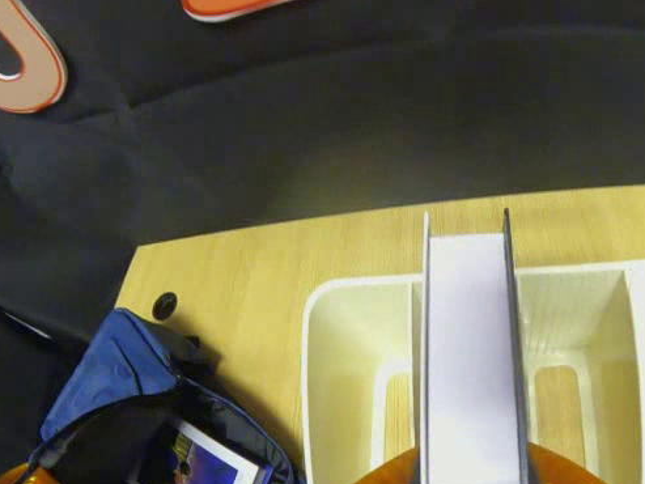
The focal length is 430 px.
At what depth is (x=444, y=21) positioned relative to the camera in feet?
0.93

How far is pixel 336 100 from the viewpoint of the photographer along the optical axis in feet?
1.30

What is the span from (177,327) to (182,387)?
219 mm

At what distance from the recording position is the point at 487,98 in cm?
36.2

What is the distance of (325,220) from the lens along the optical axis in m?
0.65

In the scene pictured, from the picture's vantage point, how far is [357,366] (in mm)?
415

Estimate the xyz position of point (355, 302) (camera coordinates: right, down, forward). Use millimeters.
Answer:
(26, 57, 345)

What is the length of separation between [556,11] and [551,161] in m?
0.24

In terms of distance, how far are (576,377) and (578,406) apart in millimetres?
35

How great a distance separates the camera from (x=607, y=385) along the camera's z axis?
295 mm

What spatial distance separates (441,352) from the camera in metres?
0.13

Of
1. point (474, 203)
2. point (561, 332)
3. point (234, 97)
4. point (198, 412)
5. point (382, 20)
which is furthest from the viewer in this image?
point (474, 203)

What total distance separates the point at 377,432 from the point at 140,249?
626 millimetres

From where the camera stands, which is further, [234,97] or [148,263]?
[148,263]

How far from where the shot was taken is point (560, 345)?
35.6 cm

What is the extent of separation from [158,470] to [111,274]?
20.69 inches

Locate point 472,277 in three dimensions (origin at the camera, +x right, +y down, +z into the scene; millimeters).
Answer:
(53, 15, 142)

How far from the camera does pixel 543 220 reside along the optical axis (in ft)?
1.63

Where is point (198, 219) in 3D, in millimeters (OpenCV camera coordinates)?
(-208, -44, 675)

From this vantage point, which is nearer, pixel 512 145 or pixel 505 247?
pixel 505 247

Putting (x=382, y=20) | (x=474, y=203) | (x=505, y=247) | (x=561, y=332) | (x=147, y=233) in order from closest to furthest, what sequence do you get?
(x=505, y=247), (x=382, y=20), (x=561, y=332), (x=474, y=203), (x=147, y=233)

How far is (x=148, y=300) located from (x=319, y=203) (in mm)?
379

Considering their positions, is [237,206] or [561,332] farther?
[237,206]
